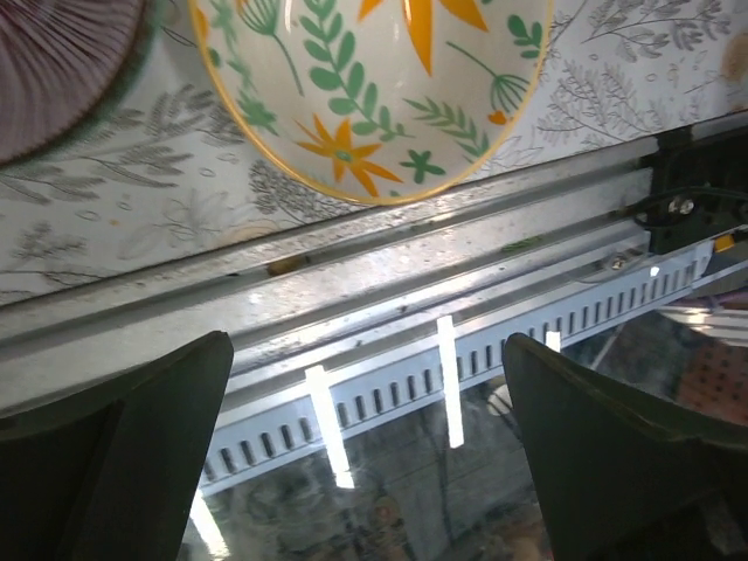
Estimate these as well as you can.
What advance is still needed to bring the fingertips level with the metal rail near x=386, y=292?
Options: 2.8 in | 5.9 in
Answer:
2.8 in
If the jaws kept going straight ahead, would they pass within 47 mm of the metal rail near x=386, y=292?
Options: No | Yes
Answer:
No
